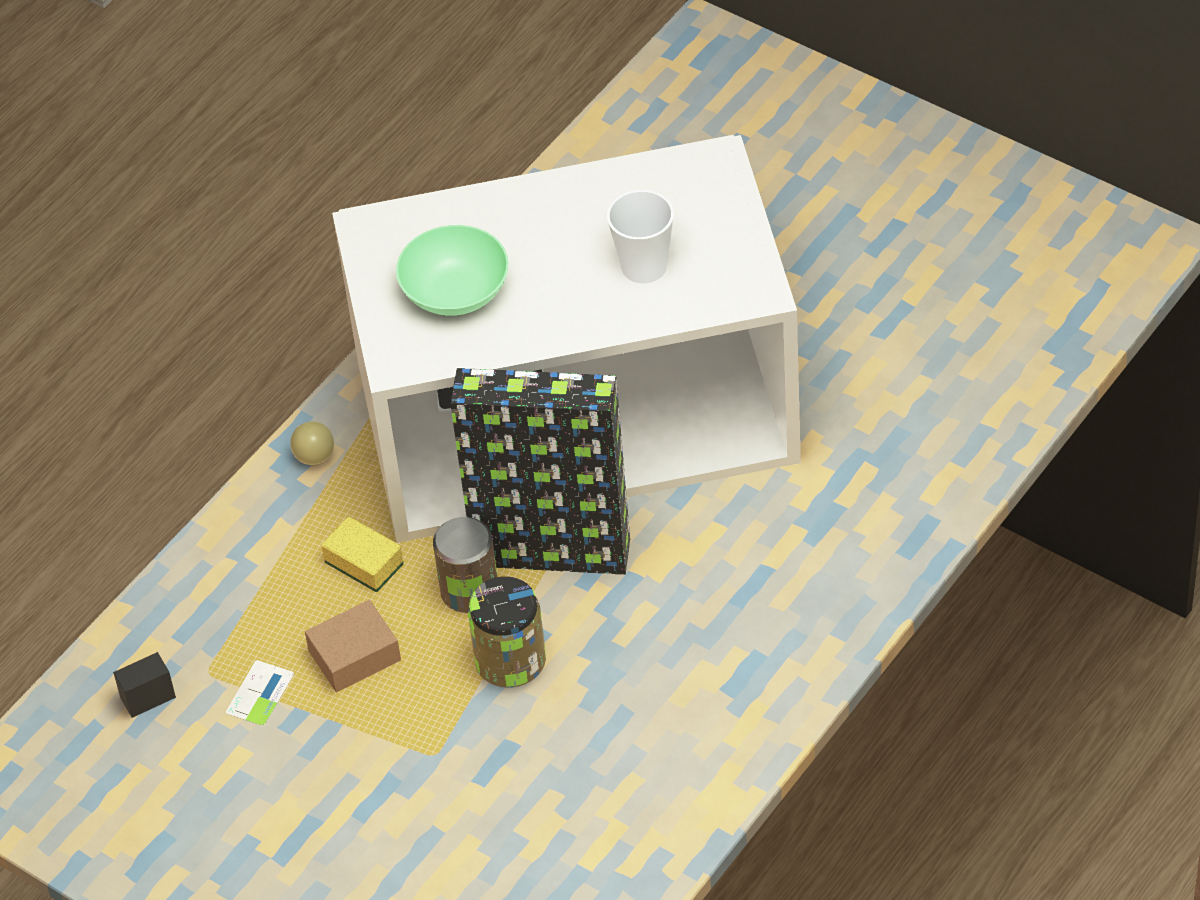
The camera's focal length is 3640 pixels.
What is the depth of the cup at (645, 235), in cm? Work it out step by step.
Actual span ≈ 11.1 cm
Endpoints: (633, 191), (657, 278)
Span in pixels = √((657 − 633)² + (278 − 191)²) = 90 px
Depth = focal length × actual span ÷ span in pixels = 3640 × 11.1 ÷ 90 = 448.9 cm
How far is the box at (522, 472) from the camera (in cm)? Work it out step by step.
Actual span ≈ 20.6 cm
Endpoints: (461, 478), (623, 464)
Span in pixels = √((623 − 461)² + (478 − 464)²) = 163 px
Depth = focal length × actual span ÷ span in pixels = 3640 × 20.6 ÷ 163 = 460.0 cm
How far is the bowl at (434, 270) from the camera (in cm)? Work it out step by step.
Actual span ≈ 13.7 cm
Endpoints: (396, 270), (507, 270)
Span in pixels = 507 − 396 = 111 px
Depth = focal length × actual span ÷ span in pixels = 3640 × 13.7 ÷ 111 = 449.3 cm
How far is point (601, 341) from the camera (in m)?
4.446
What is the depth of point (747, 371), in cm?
477.1
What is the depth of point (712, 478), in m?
4.680
